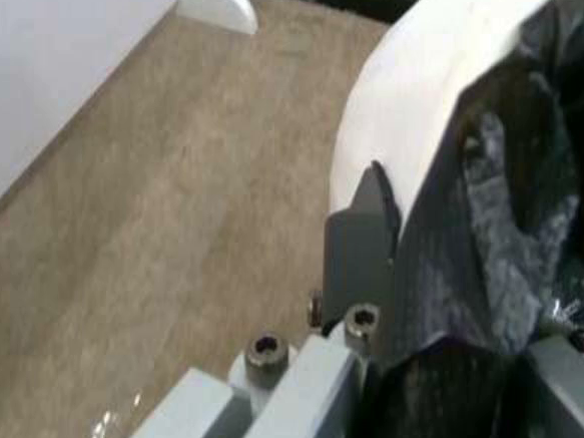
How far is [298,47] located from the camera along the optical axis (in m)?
0.818

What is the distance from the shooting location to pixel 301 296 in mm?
544

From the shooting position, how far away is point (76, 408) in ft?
1.582

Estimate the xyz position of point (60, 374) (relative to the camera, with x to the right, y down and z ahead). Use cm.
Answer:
(-22.0, 11.2, 50.1)

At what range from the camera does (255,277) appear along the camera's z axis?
1.840ft

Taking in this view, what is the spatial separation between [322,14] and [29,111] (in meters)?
0.482

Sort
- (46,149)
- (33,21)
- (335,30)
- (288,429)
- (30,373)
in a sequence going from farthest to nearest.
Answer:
(335,30) → (46,149) → (33,21) → (30,373) → (288,429)

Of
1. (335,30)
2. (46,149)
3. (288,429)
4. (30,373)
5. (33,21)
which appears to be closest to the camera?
(288,429)

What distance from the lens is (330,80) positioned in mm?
774

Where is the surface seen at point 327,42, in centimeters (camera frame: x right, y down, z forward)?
(6.1, -22.5, 82.7)

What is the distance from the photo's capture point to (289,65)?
0.791m

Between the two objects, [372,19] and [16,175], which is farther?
[372,19]

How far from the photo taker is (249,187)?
0.640 metres

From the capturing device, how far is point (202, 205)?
0.621 m

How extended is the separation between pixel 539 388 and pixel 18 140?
0.629 meters

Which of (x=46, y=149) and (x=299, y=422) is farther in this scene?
(x=46, y=149)

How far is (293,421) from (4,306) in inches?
21.34

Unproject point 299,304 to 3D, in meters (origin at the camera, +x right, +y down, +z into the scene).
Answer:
(0.009, 0.069, 0.539)

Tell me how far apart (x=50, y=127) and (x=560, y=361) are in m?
0.659

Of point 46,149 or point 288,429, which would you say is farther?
point 46,149

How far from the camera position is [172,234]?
59.6cm

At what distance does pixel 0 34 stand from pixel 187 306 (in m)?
0.291

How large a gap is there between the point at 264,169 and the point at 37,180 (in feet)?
0.902
